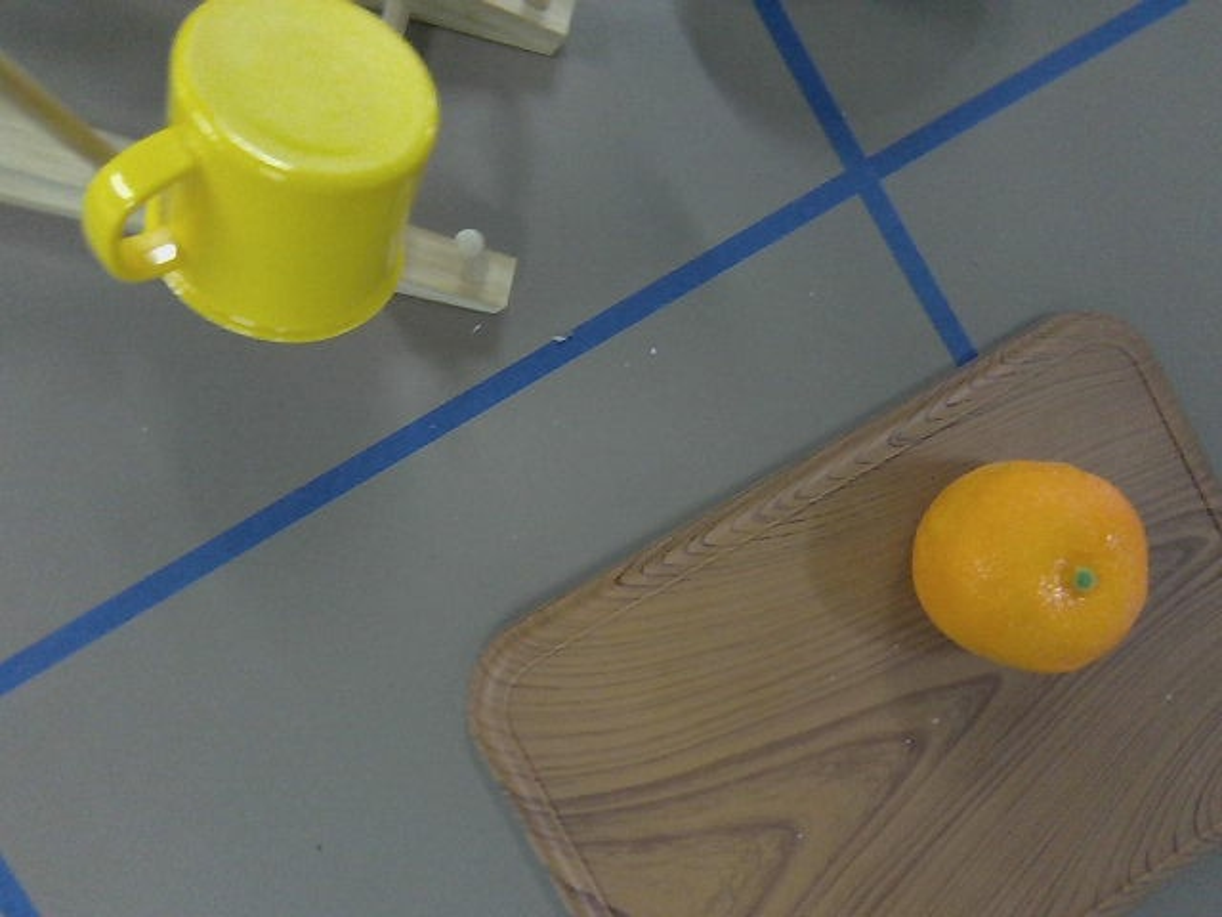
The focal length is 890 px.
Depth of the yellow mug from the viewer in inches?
About 8.6 inches.
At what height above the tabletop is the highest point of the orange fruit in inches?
About 2.7 inches.
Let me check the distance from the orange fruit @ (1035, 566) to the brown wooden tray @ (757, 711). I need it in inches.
About 4.3 inches.
